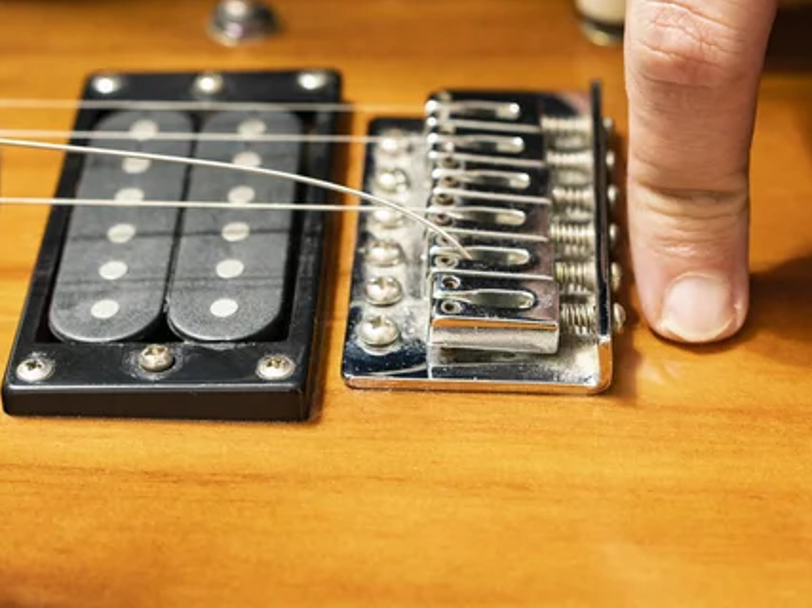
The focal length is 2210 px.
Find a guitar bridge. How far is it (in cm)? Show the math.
Position in the image: (499, 257)
Endpoints: (449, 386), (533, 94)
Span in the image = √((533 - 449)² + (386 - 94)²) = 304 px
Actual span ≈ 4.8 cm
Distance from the camera = focal length · actual span / span in the image = 2210 · 4.8 / 304 = 34.9 cm
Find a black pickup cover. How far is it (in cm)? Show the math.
Position in the image: (208, 268)
Endpoints: (105, 413), (280, 71)
Span in the image = √((280 - 105)² + (413 - 71)²) = 384 px
Actual span ≈ 6.1 cm
Distance from the camera = focal length · actual span / span in the image = 2210 · 6.1 / 384 = 35.1 cm
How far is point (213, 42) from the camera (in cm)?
41.8
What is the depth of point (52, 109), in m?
0.400
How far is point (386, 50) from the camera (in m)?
0.413
